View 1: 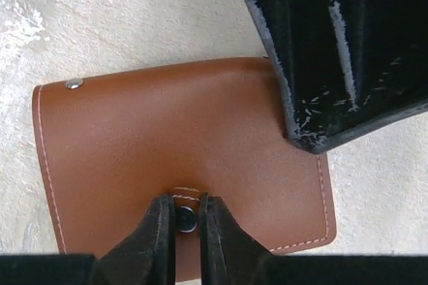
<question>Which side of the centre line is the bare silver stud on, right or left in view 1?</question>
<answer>Left.</answer>
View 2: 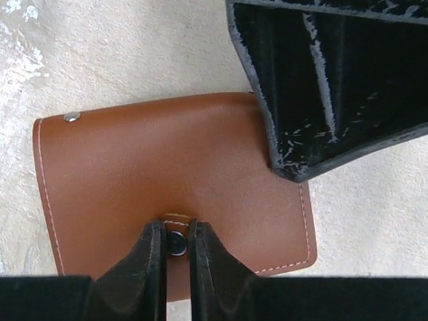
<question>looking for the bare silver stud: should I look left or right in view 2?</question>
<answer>Left.</answer>
